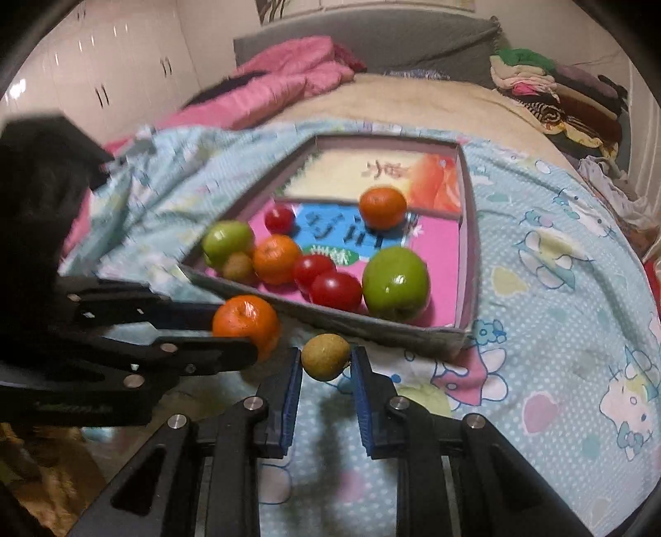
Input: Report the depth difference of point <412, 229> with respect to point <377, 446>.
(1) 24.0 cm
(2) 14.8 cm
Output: 2
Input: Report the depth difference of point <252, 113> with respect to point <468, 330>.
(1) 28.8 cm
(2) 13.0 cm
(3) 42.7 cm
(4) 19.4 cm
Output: 3
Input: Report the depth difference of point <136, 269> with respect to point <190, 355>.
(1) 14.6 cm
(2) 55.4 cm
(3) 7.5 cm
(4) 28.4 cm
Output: 1
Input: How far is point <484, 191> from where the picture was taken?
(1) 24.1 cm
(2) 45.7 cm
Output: 1
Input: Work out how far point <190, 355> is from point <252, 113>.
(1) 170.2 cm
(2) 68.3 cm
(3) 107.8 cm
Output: 2
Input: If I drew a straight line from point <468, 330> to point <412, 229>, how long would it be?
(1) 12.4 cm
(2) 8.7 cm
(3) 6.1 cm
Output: 1
